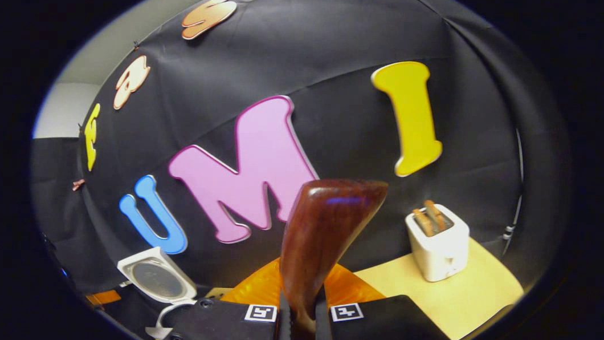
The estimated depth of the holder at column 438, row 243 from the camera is 11 in.
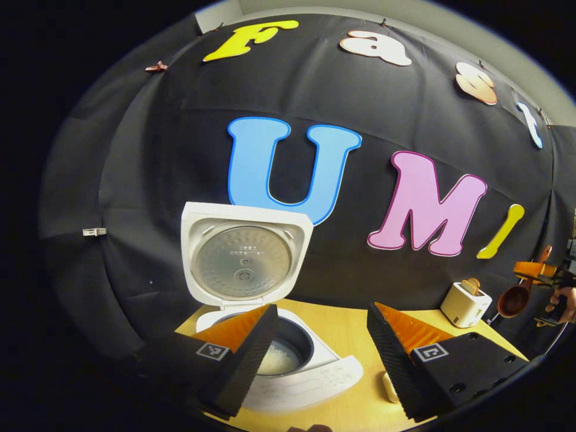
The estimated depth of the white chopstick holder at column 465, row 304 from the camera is 16 in.
